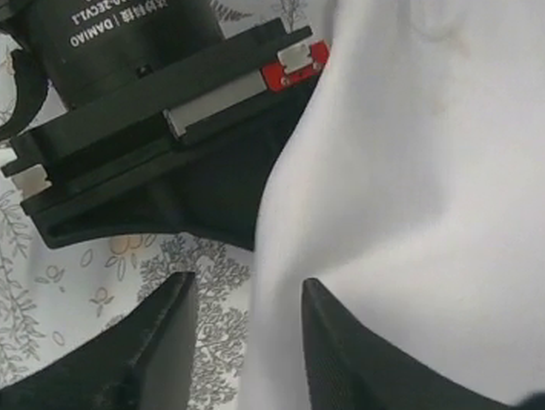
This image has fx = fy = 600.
From the camera, how far is point (22, 86)? 8 in.
Compare the depth of point (56, 364) and point (381, 165). Which is farther? Point (381, 165).
Estimate the real-world distance between point (174, 409) and point (360, 86). 4 in.
Where along the depth axis is point (360, 86), counting from the camera? 7 in.
Estimate the camera's range to point (174, 409). 5 in.
